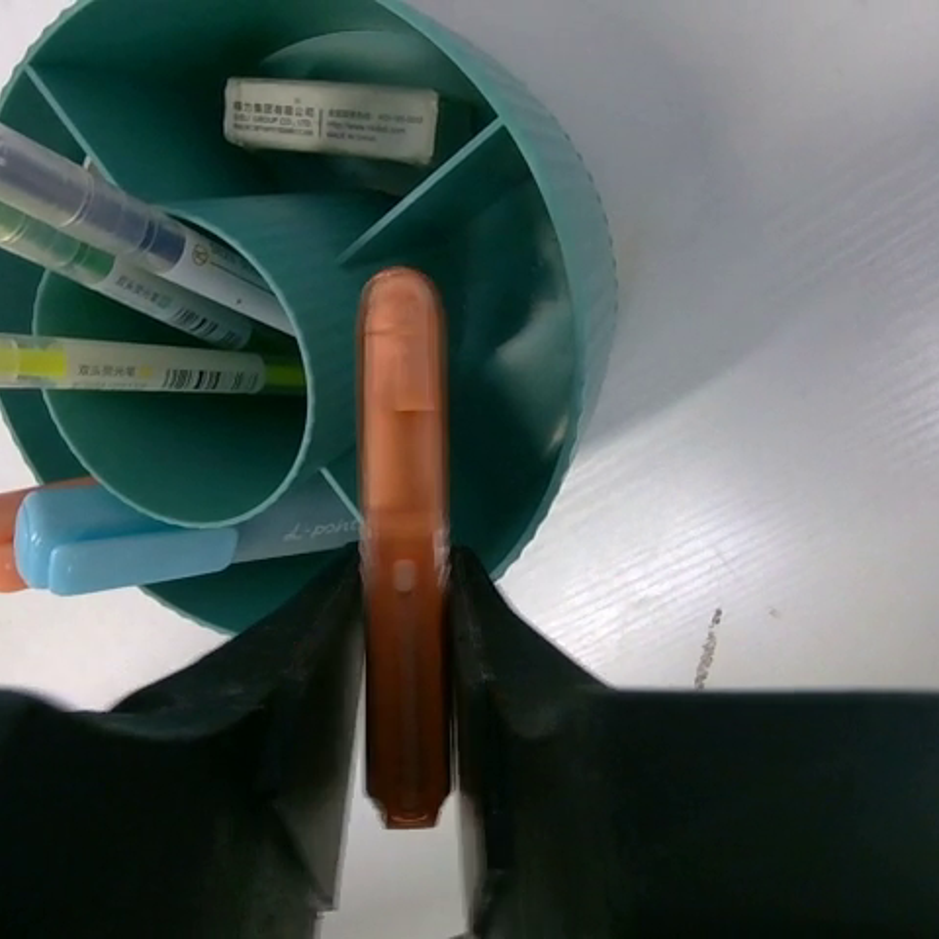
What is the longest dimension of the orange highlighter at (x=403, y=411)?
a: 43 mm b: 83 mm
b
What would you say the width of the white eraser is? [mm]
15 mm
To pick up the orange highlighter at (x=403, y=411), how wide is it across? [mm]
13 mm
